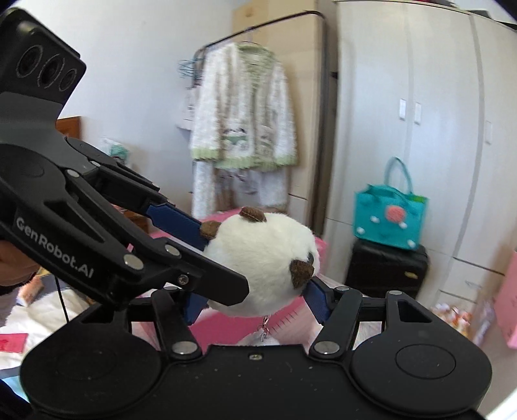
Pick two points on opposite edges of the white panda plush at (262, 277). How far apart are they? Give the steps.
Physical size ≈ 6.3 cm
Endpoints: (255, 208), (267, 315)
Size in pixels = √((267 - 255)² + (315 - 208)²) = 108 px
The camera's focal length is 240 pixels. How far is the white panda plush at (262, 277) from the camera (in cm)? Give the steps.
Distance from the camera = focal length · physical size / size in pixels = 240 · 6.3 / 108 = 14.0 cm
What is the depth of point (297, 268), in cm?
12.7
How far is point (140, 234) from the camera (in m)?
0.082
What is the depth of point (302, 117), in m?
1.243
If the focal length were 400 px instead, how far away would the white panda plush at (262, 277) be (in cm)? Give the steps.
Distance from the camera = focal length · physical size / size in pixels = 400 · 6.3 / 108 = 23.3 cm
